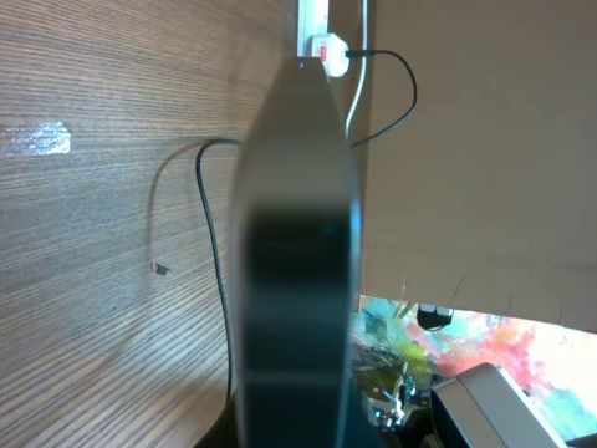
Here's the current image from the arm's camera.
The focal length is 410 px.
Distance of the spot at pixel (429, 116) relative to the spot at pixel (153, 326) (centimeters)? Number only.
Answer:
71.8
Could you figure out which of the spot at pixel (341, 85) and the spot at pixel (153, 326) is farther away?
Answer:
spot at pixel (341, 85)
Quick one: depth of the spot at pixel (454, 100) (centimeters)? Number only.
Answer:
81.8
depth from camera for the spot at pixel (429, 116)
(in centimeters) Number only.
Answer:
84.4
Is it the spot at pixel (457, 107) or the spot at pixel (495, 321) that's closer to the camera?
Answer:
spot at pixel (457, 107)
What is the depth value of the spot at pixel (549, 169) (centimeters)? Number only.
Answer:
78.1
